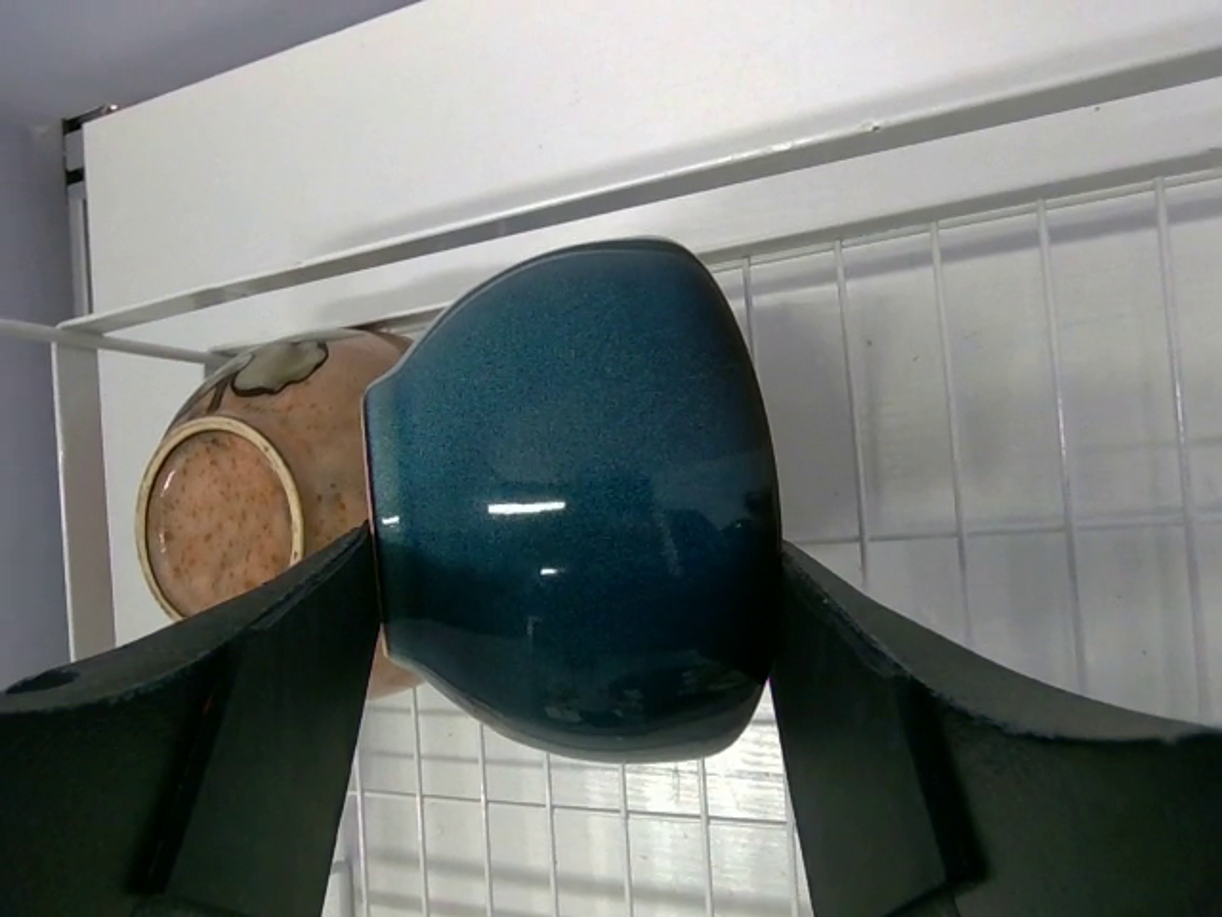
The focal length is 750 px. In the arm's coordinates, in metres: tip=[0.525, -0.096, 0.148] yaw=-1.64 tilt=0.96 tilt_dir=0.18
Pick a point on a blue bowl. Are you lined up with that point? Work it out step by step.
Blue bowl: at (569, 444)
Where the gripper would land if lowered straight down: (578, 552)
Gap right in the image ≈ 0.009 m
Gap up in the image ≈ 0.021 m
Image right, in the arm's axes = (cos(yaw), sin(yaw)) = (cos(-1.64), sin(-1.64)) = (-0.069, -0.998)
Image up, in the arm's axes = (-sin(yaw), cos(yaw)) = (0.998, -0.069)
Move = gap right × image right + gap up × image up = 0.009 × (-0.069, -0.998) + 0.021 × (0.998, -0.069) = (0.020, -0.010) m
Target = tip + move = (0.525, -0.096) + (0.020, -0.010) = (0.545, -0.106) m
Length of the move = √(0.020² + (-0.010)²) = 0.022 m
Lined up (within 0.02 m)? 0.022 ≥ 0.02, so no
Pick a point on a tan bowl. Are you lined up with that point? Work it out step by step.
Tan bowl: at (252, 482)
Where the gripper would land if lowered straight down: (578, 552)
Gap right in the image ≈ -0.110 m
Gap up in the image ≈ 0.014 m
Image right, in the arm's axes = (cos(yaw), sin(yaw)) = (cos(-1.64), sin(-1.64)) = (-0.069, -0.998)
Image up, in the arm's axes = (-sin(yaw), cos(yaw)) = (0.998, -0.069)
Move = gap right × image right + gap up × image up = -0.110 × (-0.069, -0.998) + 0.014 × (0.998, -0.069) = (0.022, 0.109) m
Target = tip + move = (0.525, -0.096) + (0.022, 0.109) = (0.547, 0.013) m
Length of the move = √(0.022² + 0.109²) = 0.111 m
Lined up (within 0.02 m)? 0.111 ≥ 0.02, so no
